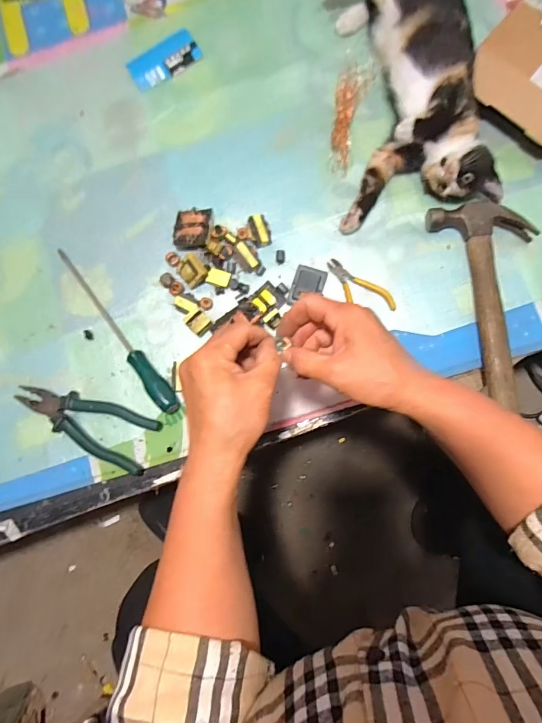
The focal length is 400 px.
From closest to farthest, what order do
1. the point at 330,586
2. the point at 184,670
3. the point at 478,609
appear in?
the point at 184,670, the point at 478,609, the point at 330,586

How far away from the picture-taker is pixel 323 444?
31.10 inches

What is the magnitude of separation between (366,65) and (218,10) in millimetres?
250

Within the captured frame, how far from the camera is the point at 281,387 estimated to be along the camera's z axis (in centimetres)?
52.6

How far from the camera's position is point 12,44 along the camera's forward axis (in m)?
0.63

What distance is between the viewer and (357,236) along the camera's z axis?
53.8cm

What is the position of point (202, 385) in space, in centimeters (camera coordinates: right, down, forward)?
(-5.1, 1.8, 30.0)

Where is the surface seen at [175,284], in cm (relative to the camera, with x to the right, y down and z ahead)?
(-13.1, -10.5, 54.5)

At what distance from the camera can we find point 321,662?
0.899ft

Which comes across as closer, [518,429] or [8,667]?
[518,429]

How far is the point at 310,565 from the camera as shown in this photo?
760 millimetres

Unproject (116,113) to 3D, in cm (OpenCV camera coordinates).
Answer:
(-22.8, -36.7, 59.1)

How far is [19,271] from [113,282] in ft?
0.48

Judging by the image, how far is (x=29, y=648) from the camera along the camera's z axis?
0.77 m

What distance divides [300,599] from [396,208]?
27.32 inches

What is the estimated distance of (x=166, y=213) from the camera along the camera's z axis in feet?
1.86

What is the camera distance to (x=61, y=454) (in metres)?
0.54

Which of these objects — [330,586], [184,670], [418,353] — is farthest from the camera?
[330,586]

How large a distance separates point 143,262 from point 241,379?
1.116ft

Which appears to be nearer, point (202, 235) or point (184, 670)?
point (184, 670)

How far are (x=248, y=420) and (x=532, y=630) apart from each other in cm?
22.7

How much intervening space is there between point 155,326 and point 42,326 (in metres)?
0.16

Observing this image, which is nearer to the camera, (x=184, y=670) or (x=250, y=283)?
(x=184, y=670)
